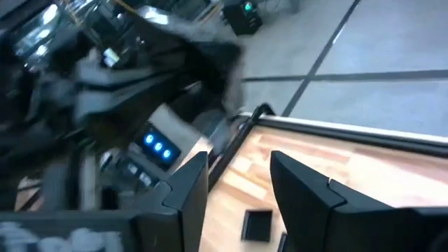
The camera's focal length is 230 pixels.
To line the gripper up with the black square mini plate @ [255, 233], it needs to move 5.4cm right.
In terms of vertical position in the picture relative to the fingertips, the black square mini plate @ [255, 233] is further down.
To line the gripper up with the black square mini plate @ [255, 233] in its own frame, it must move 29.7cm down.
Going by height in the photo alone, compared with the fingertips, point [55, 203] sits lower.
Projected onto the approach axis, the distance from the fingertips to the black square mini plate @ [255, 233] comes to 24.2cm.
